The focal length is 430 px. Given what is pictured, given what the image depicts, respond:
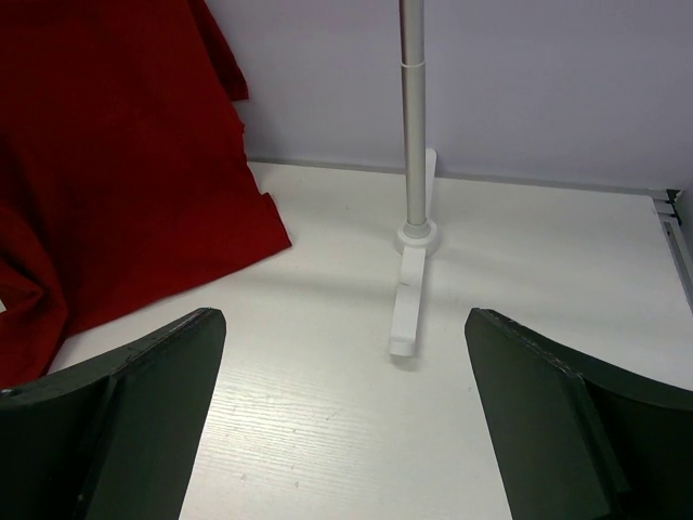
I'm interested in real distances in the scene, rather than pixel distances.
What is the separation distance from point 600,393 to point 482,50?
592 mm

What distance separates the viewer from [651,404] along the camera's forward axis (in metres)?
0.061

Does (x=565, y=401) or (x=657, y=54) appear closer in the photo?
(x=565, y=401)

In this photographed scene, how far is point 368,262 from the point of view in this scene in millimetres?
578

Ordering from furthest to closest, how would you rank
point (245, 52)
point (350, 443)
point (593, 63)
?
point (245, 52) > point (593, 63) > point (350, 443)

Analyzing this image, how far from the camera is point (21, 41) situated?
438mm

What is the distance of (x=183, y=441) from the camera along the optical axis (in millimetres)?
115

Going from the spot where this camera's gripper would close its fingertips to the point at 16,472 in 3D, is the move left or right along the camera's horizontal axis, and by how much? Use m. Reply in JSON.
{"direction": "left", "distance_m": 0.046}

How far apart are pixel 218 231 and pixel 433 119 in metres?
0.366

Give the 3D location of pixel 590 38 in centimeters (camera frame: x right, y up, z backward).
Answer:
(30.8, 27.3, -52.3)

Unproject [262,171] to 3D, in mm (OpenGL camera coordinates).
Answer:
(-137, 148, -728)

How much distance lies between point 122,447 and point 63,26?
536 mm

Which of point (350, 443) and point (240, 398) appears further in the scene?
point (240, 398)

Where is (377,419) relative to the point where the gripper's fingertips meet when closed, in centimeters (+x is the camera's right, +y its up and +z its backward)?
(3.6, -14.6, -29.1)

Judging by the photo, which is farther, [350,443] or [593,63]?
[593,63]

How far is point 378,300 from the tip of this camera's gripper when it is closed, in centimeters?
39.2

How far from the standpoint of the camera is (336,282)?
56.2 cm

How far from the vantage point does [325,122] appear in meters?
0.697

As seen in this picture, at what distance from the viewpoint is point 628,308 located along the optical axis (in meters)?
0.504

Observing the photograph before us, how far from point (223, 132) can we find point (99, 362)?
0.598 meters

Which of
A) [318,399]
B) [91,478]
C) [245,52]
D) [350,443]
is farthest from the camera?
[245,52]

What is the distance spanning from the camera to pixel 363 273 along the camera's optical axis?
0.568 metres

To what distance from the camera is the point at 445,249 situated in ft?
1.911

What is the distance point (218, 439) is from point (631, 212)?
62.2 centimetres

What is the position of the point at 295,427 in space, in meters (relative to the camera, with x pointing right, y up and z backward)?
(-0.049, -0.175, -0.441)

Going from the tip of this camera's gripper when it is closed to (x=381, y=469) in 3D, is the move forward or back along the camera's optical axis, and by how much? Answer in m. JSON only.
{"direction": "forward", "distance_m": 0.260}

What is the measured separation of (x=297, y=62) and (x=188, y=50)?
154 mm
